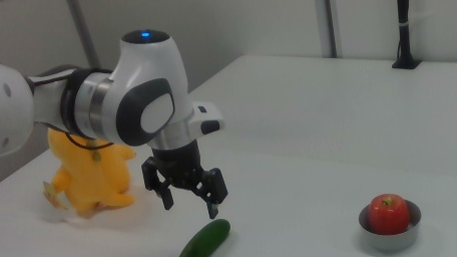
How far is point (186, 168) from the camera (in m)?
1.014
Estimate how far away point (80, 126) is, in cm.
86.7
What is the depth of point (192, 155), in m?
1.013
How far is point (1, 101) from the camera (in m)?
0.628
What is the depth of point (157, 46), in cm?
87.3
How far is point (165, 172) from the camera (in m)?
1.014
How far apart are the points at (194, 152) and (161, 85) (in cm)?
16.3
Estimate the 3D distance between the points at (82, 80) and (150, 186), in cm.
27.5
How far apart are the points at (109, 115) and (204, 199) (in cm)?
27.3
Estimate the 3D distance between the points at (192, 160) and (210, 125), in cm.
6.8
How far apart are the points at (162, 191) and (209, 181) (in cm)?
11.3
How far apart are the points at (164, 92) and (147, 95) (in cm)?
3.2
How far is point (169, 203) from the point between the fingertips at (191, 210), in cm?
4.5
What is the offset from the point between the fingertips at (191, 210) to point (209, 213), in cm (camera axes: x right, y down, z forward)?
3.9, 0.4, -3.1
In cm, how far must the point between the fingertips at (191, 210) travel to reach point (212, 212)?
5.2
